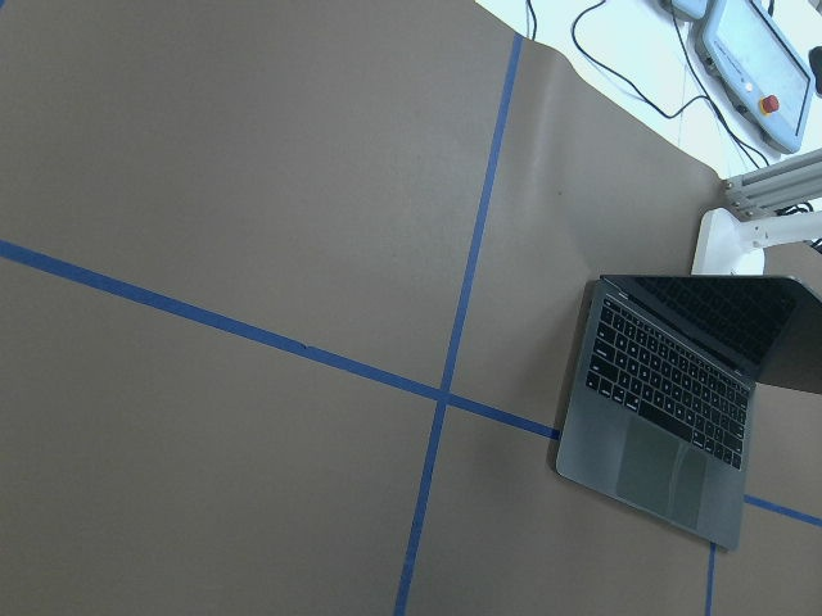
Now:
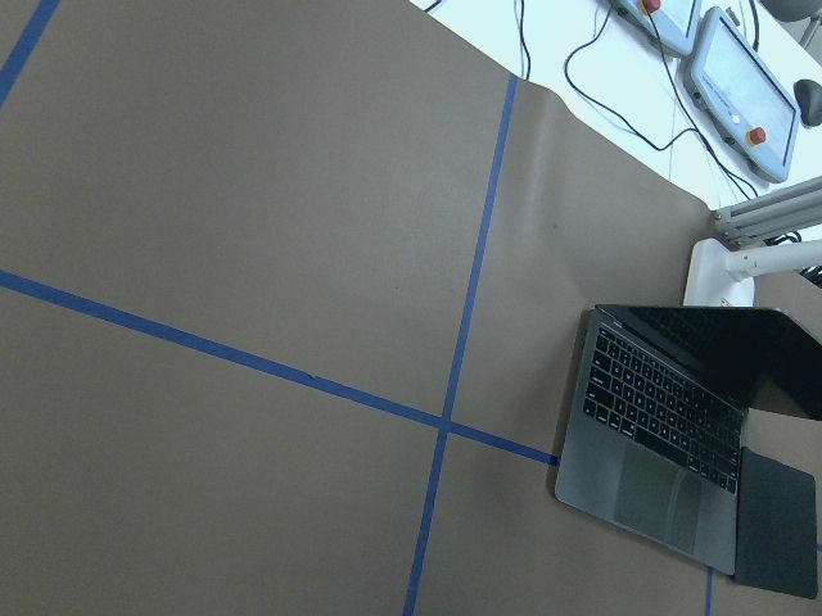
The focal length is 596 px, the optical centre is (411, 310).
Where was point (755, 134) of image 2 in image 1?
[768, 102]
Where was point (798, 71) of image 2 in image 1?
[813, 38]
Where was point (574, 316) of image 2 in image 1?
[579, 286]
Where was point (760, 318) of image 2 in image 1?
[773, 288]
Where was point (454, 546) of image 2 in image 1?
[451, 520]
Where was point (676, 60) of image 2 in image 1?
[688, 24]
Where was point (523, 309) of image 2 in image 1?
[525, 279]
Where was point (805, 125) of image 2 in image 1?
[819, 93]
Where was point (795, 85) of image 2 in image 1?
[810, 52]
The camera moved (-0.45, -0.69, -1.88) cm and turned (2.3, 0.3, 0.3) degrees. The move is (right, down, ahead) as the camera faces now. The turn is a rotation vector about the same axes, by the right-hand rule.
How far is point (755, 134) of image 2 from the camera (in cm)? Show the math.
Match in image 1: (768, 102)
Lens distortion: small
With the camera's turn undone = (768, 102) rotated by (-2.3, -0.3, -0.3) degrees = (758, 127)
Disparity in y = 127 - 134 = -7 px, too small to triangulate
Depth ≈ 106.8 cm
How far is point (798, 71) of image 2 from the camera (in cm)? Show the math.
Match in image 1: (813, 38)
Lens distortion: small
With the camera's turn undone = (813, 38) rotated by (-2.3, -0.3, -0.3) degrees = (800, 65)
Disparity in y = 65 - 71 = -6 px, too small to triangulate
Depth ≈ 128.8 cm
